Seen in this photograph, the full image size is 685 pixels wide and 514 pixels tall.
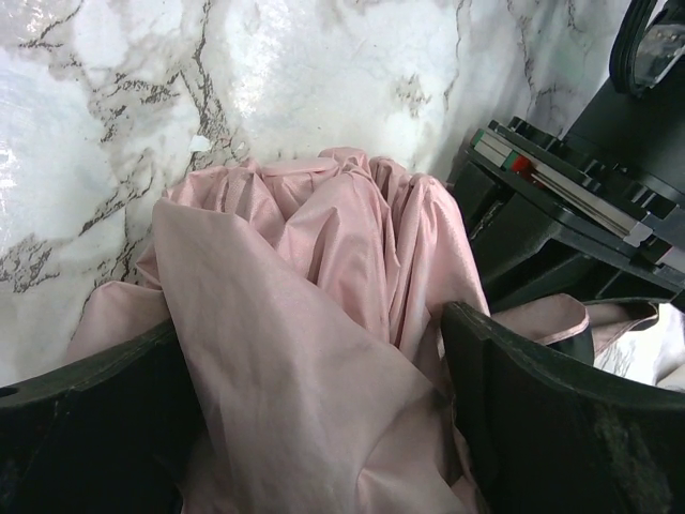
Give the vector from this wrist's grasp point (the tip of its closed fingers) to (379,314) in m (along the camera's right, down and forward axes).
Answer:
(0.016, -0.004, -0.030)

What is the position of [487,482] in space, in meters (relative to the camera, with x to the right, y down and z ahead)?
(0.036, 0.057, 0.106)

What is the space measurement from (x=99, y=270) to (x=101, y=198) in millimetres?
24

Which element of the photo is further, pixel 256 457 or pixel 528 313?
pixel 528 313

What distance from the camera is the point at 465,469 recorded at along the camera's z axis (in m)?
0.12

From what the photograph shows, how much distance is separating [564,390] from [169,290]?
0.10 meters

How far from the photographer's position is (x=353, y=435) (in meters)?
0.10

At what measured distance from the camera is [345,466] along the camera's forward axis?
9.4 cm

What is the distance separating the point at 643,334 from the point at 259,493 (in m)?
0.30

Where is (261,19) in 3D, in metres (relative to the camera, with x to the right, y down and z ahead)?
(-0.028, -0.080, 0.140)

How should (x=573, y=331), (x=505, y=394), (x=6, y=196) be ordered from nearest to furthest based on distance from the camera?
1. (x=505, y=394)
2. (x=6, y=196)
3. (x=573, y=331)

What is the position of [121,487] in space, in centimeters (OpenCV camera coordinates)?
(-4.6, 4.7, 8.6)

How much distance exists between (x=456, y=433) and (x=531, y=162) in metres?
0.10

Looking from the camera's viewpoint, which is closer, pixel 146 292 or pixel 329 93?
pixel 146 292

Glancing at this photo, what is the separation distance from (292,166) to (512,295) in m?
0.10

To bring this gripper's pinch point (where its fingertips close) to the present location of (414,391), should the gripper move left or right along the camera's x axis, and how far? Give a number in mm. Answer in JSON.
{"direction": "right", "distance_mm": 25}

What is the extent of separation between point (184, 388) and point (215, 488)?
28 millimetres

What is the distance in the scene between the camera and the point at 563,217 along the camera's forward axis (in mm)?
133

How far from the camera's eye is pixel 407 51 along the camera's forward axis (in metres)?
0.16

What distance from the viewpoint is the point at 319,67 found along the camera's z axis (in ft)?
0.50

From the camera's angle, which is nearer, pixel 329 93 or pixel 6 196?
pixel 6 196

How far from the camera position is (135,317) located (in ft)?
0.41

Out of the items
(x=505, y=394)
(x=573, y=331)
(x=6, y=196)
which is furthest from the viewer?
(x=573, y=331)

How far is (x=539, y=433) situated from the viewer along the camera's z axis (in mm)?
75

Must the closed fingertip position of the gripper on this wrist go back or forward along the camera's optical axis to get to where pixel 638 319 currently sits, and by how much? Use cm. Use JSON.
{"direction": "forward", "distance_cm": 2.9}

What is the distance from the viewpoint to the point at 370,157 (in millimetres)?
169

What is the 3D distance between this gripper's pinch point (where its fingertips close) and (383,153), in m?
0.07
